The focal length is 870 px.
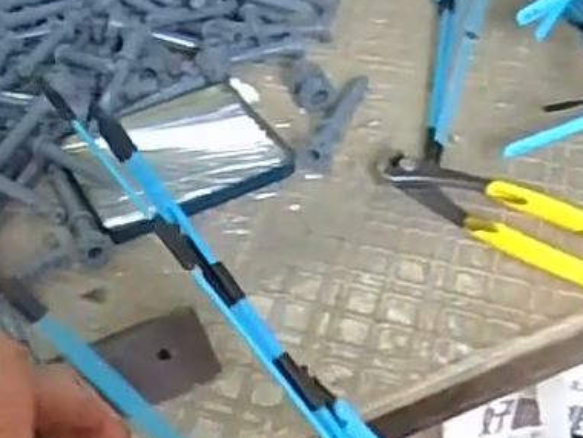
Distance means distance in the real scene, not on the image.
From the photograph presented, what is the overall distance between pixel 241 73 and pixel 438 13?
0.16 meters

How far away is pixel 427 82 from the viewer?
60.6cm

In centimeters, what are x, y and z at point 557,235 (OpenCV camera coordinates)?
(14.3, 0.8, 51.0)

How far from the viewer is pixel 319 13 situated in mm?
648

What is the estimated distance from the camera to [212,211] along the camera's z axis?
0.52 m

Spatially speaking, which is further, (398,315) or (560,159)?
(560,159)

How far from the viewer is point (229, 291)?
11.48 inches

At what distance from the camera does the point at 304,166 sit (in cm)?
54.4

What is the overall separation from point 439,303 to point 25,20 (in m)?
0.35

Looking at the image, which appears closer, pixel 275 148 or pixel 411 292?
pixel 411 292

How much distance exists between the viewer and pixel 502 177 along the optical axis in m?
0.54

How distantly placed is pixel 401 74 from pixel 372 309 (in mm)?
206

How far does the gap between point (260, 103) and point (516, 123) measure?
0.535 ft

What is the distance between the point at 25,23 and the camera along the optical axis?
0.60 m

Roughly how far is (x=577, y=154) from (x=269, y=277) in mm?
212

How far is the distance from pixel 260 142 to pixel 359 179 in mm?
67

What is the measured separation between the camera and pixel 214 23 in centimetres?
61.6

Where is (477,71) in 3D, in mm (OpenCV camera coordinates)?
(124, -101, 614)

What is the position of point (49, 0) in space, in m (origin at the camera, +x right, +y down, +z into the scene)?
(-0.178, -0.161, 0.617)

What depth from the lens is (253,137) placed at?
55.7 cm
